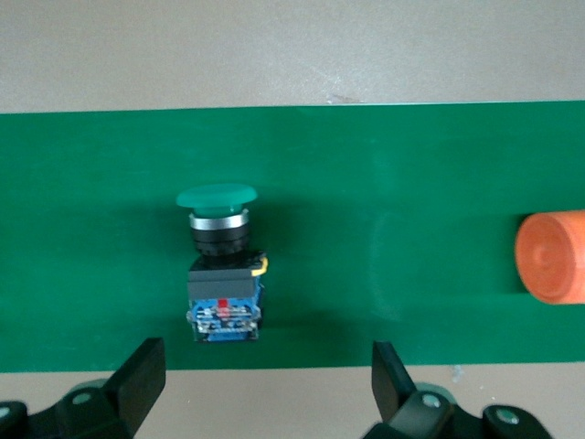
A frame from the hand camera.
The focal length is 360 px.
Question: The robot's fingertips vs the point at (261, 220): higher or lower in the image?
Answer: Lower

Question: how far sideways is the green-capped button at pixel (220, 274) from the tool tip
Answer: Left: 0.9 in

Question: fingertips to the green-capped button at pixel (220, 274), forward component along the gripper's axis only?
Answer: 0.2 in

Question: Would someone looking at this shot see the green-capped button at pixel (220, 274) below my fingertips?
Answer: No

